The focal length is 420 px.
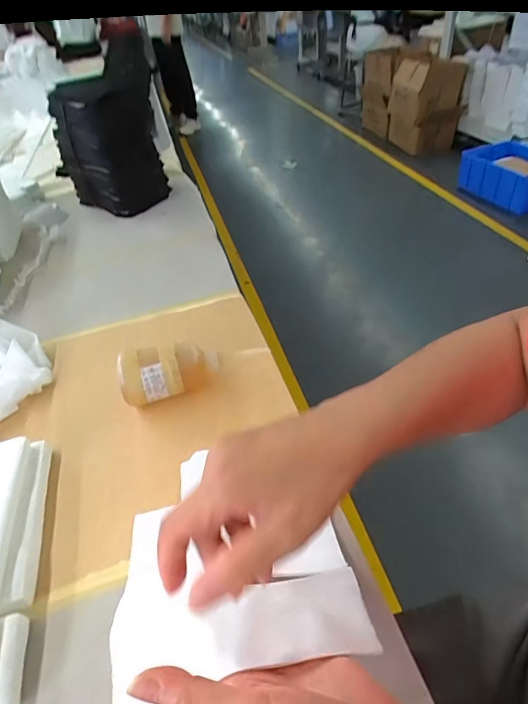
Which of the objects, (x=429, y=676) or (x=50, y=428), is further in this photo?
(x=50, y=428)

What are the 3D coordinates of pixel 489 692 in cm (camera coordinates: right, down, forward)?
(18.8, 28.5, 35.5)

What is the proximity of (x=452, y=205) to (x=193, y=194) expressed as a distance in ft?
5.279

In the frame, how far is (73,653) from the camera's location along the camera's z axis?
0.330 meters

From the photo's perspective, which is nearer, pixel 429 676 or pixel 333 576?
pixel 333 576

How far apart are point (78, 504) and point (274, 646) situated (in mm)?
253

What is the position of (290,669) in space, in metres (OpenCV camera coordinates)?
(0.016, 0.192, 0.258)

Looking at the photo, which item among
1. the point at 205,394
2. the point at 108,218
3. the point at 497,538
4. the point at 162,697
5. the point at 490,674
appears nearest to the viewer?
the point at 162,697

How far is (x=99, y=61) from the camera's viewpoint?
6.781 ft

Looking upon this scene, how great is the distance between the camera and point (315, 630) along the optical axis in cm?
28.1

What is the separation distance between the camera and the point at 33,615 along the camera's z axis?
0.357 m

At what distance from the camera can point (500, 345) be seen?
0.339 meters

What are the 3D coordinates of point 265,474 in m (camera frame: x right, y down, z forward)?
(0.001, 0.066, 0.229)

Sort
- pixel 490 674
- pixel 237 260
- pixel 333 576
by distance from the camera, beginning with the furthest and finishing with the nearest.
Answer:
pixel 237 260 > pixel 490 674 > pixel 333 576

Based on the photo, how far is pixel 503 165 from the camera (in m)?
2.081

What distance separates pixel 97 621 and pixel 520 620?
0.371 meters

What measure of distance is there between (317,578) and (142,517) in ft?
0.584

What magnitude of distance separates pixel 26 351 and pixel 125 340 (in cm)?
12.6

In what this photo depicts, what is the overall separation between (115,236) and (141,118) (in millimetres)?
236

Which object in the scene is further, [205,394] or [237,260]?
[237,260]

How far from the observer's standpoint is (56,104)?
770mm

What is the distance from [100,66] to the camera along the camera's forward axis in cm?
207.5

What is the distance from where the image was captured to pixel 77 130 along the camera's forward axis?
0.780 metres
